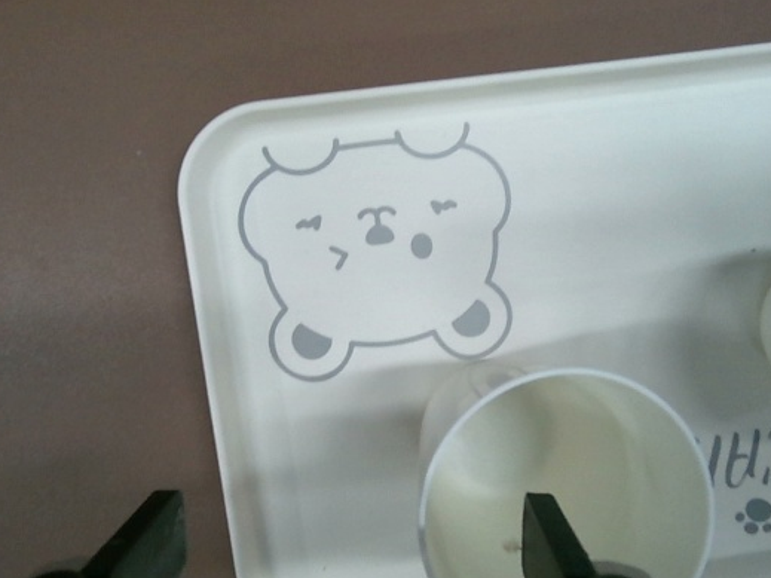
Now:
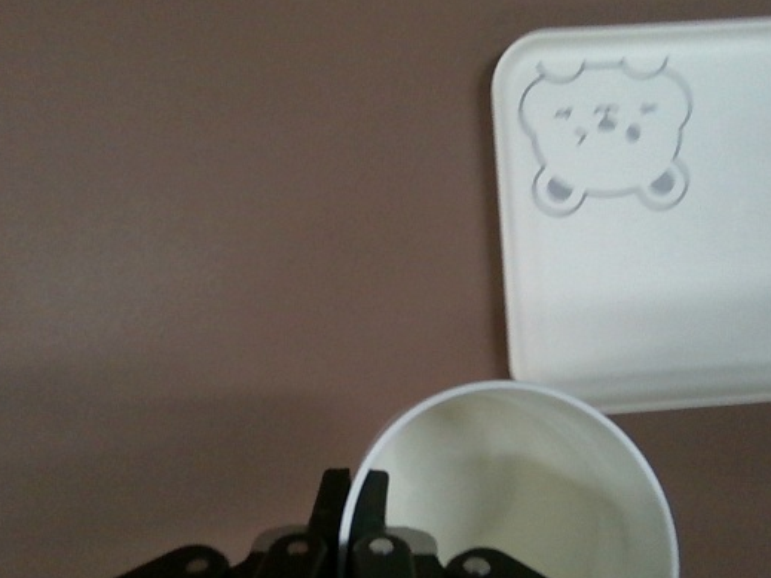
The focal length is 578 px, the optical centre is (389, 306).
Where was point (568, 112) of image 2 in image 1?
[317, 220]
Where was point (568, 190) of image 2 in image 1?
[325, 342]
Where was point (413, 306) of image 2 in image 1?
[104, 531]
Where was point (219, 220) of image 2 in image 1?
out of view
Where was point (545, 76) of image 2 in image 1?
[277, 166]
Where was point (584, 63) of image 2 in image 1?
[338, 141]
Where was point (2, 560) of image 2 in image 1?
out of view
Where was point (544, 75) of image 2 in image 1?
[275, 164]
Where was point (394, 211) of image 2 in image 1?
[60, 391]
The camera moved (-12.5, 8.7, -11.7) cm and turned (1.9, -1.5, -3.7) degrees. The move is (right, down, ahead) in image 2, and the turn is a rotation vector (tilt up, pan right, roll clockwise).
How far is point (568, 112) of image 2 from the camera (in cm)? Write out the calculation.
In image 1: (317, 220)
Lens distortion: small
Without the rotation = (317, 220) rotated by (-1.9, 1.5, 3.7) degrees = (338, 236)
Shift in x = 338 − 568 = -230 px
Pixels from centre = 338 − 389 = -51 px
Depth = (focal length × move right − pixels from centre × move ahead) ÷ shift = (578 × (-12.5) − (-51) × (-11.7)) ÷ (-230) = (-7225 − 596.7) ÷ (-230) = -7821.7 ÷ (-230) = 34.0 cm
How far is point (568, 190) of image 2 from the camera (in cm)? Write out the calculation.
In image 1: (325, 342)
Lens distortion: small
Without the rotation = (325, 342) rotated by (-1.9, 1.5, 3.7) degrees = (337, 357)
Shift in x = 337 − 568 = -231 px
Pixels from centre = 337 − 389 = -52 px
Depth = (focal length × move right − pixels from centre × move ahead) ÷ shift = (578 × (-12.5) − (-52) × (-11.7)) ÷ (-231) = (-7225 − 608.4) ÷ (-231) = -7833.4 ÷ (-231) = 33.9 cm
